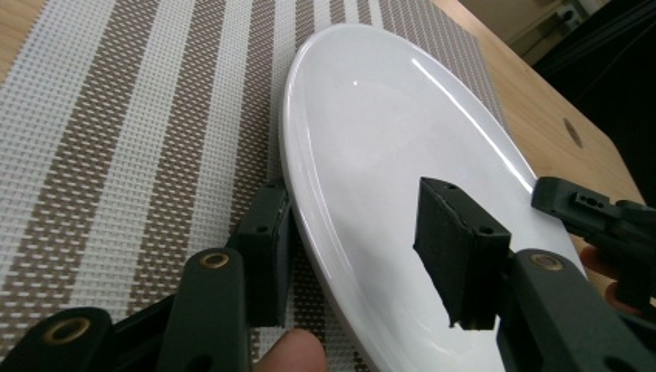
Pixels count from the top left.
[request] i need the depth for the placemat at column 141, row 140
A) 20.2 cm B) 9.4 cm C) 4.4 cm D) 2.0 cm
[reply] B)
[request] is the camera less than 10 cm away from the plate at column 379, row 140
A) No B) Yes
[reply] A)
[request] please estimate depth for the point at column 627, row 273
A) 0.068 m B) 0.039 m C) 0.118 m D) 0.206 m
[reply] D)
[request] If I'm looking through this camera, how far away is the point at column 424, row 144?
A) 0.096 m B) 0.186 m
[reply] B)
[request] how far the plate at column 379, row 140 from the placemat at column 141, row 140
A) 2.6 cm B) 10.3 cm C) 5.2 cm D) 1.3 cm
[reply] B)
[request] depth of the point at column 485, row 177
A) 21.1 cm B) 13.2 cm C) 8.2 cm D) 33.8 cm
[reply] A)
